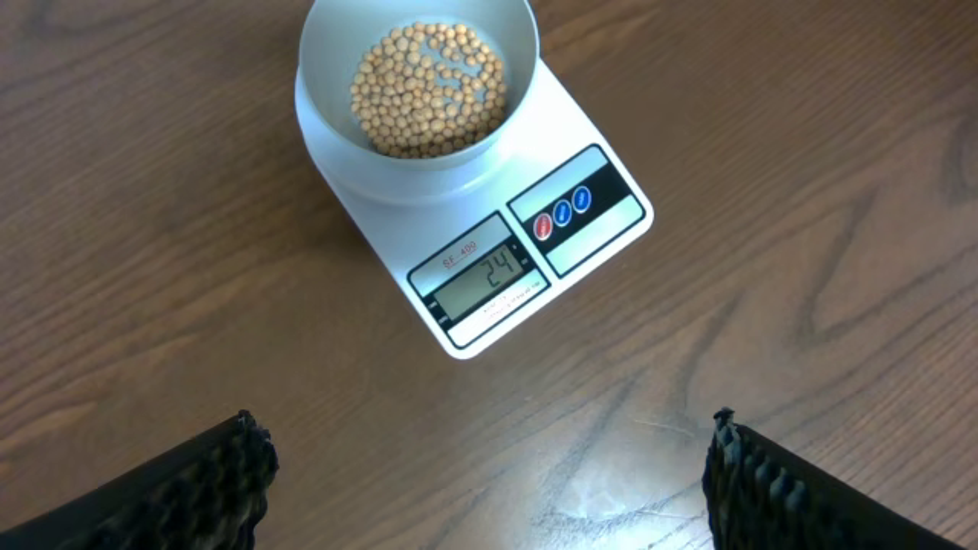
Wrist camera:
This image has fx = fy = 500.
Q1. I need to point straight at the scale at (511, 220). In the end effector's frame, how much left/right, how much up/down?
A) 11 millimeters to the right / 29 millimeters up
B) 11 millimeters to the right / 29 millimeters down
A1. B

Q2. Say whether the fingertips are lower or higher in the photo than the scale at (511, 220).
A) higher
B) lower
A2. B

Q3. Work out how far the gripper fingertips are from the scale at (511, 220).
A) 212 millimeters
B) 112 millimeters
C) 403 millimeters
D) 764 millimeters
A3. A

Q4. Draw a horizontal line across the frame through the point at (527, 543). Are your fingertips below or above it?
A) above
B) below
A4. A

